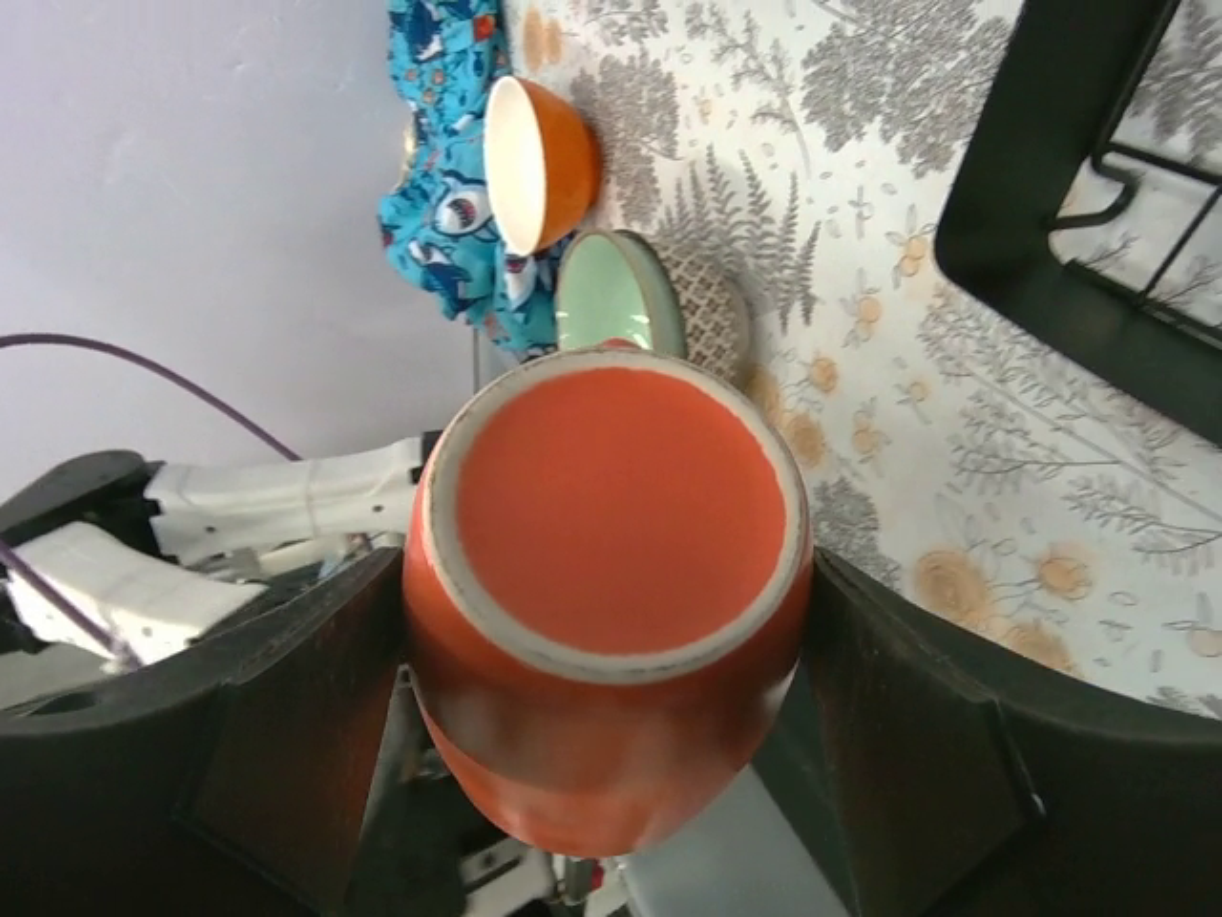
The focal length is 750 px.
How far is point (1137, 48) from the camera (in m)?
0.188
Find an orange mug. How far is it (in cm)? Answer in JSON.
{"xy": [608, 568], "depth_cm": 10.6}
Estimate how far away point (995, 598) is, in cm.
30.0
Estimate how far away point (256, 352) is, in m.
0.797
